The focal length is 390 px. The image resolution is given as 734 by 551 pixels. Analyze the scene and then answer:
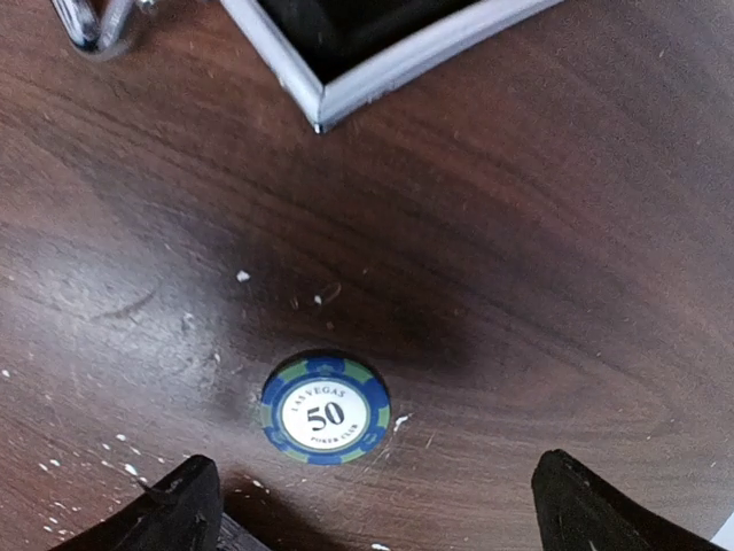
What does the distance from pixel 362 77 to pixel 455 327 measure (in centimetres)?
7.6

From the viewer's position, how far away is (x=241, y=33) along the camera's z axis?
0.085 meters

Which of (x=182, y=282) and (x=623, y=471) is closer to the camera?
(x=182, y=282)

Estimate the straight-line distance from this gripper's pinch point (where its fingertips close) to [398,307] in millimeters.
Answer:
49

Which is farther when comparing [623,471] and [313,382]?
[623,471]

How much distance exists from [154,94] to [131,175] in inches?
0.90

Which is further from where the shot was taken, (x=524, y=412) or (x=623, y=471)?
(x=623, y=471)

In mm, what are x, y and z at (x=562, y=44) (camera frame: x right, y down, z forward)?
(59, -70, 95)

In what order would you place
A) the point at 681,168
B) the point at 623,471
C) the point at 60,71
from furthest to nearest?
the point at 623,471 → the point at 681,168 → the point at 60,71

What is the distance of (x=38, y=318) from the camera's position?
3.74 inches

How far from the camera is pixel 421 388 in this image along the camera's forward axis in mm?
116

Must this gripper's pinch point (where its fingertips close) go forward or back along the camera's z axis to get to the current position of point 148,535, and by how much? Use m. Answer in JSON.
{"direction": "back", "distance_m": 0.037}

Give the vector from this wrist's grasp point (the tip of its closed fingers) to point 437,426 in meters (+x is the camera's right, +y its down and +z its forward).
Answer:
(0.020, -0.004, 0.029)

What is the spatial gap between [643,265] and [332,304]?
111 millimetres

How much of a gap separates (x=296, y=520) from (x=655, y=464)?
7.13 inches

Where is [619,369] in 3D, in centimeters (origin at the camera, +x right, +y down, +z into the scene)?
(9.7, 3.7, 12.7)

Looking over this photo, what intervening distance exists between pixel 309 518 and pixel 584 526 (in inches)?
3.99

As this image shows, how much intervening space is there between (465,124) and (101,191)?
103mm

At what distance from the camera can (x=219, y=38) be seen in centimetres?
8.5

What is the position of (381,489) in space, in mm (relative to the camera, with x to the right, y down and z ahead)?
(4, 78, 126)

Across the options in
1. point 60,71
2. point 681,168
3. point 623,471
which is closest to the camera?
point 60,71

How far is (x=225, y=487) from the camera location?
4.65 inches

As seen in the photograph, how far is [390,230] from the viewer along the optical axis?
103 mm

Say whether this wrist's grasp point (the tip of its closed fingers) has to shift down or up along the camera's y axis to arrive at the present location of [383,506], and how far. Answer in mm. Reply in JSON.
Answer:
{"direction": "down", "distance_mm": 33}

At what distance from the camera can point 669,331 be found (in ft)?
0.419

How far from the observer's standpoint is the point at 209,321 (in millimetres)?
103

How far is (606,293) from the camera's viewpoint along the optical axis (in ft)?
0.386
